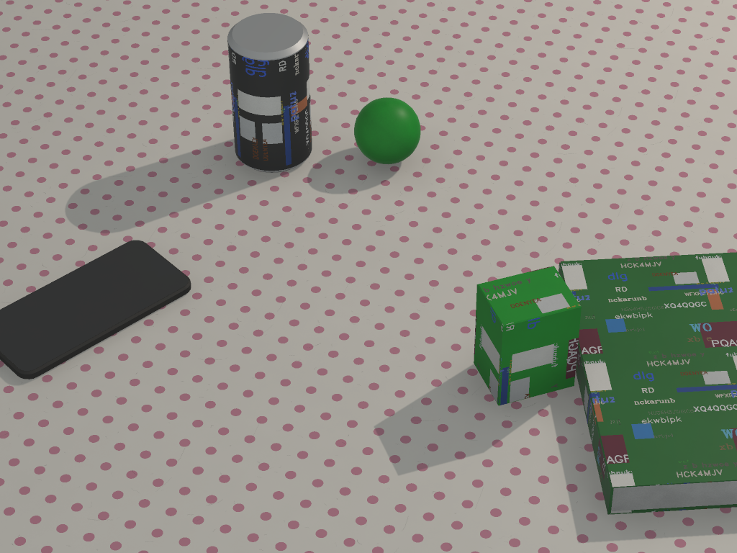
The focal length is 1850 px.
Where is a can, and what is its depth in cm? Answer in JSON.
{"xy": [270, 91], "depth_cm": 150.5}
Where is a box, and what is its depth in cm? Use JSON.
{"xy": [526, 335], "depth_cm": 131.4}
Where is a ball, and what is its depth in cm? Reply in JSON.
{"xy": [387, 130], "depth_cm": 153.2}
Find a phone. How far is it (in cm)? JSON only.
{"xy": [86, 307], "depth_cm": 142.5}
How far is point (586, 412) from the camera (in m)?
1.342
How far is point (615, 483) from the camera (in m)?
1.257
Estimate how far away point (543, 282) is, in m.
1.334
